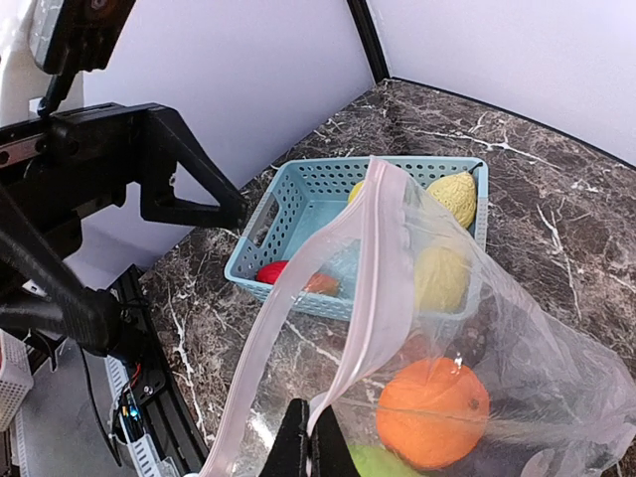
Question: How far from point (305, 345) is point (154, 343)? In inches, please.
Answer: About 10.7in.

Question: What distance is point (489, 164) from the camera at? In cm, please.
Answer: About 46.3cm.

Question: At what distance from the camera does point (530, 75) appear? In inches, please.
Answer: About 17.4in.

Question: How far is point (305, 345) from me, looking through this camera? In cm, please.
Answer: About 38.2cm.

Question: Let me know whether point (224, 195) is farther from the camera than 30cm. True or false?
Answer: False.

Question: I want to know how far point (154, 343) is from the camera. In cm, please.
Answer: About 49.2cm.

